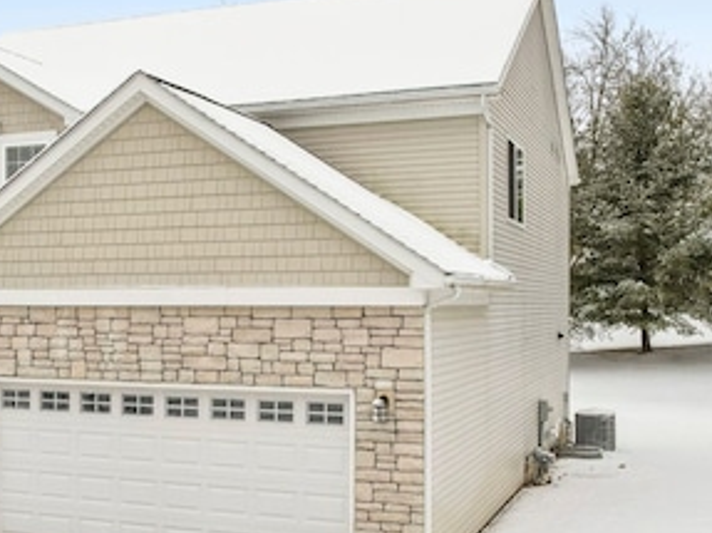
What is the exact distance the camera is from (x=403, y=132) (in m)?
12.9

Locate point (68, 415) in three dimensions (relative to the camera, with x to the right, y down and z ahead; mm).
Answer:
(-3462, 1796, 10707)

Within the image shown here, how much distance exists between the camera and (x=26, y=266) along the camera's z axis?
1080 cm

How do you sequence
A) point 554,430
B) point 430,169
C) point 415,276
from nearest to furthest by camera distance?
point 415,276, point 430,169, point 554,430

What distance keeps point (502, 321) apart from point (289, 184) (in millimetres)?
5091

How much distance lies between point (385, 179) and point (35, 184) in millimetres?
4773

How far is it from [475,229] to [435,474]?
383 cm

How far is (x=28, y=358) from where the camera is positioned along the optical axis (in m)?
10.8

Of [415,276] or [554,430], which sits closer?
[415,276]

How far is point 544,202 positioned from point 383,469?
8.87 m

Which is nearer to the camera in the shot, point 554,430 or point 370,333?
point 370,333

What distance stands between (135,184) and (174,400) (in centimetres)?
254

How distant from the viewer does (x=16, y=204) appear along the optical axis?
10.8 m

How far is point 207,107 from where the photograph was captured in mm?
10984

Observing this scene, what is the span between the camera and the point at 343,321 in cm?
970

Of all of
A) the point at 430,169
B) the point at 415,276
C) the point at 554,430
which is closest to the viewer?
the point at 415,276

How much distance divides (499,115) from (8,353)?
7.48 metres

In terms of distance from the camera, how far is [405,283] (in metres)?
9.53

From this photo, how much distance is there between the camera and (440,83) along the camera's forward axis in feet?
41.0

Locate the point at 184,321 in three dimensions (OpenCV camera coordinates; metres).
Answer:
(-1.93, 0.62, 10.22)

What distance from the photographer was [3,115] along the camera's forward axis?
1439 cm

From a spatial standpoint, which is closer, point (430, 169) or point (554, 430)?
point (430, 169)

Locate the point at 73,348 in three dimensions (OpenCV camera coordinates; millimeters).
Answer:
(-3358, 973, 10597)
